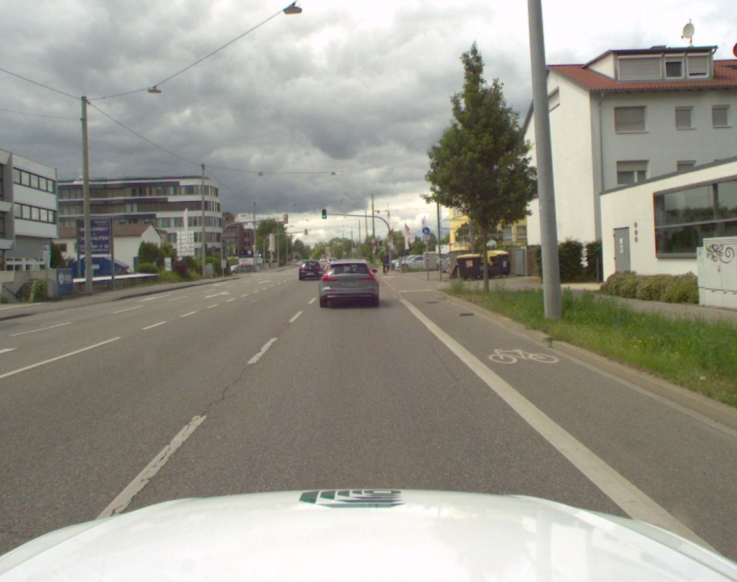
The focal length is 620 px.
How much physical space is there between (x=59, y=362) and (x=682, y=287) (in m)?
14.9

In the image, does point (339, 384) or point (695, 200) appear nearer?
point (339, 384)

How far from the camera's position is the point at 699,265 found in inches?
618

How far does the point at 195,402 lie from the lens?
640 cm

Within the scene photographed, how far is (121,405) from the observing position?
640cm

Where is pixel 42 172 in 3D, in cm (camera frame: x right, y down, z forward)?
(-3650, -1313, 6716)

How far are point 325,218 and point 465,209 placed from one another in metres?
42.4

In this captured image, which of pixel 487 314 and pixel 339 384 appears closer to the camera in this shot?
pixel 339 384

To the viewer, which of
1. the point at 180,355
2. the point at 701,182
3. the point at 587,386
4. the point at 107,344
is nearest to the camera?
the point at 587,386

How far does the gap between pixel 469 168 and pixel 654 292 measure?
6645 mm

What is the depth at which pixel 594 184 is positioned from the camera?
3122 cm

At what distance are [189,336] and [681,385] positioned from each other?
8.47 m

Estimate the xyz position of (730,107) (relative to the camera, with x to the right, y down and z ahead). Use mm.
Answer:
(18071, -9126, 31374)

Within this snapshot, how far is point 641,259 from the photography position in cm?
2222

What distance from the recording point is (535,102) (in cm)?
1260

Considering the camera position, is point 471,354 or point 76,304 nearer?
point 471,354

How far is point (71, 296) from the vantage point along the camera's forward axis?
2955cm

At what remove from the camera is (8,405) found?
6.32 m

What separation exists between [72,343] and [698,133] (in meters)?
30.9

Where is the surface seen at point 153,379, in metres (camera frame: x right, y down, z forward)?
(-2.70, 1.09, 7.76)

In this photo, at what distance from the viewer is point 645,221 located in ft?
71.3

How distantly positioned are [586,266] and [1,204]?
5481 centimetres

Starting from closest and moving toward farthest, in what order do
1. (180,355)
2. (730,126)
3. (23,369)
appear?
(23,369), (180,355), (730,126)
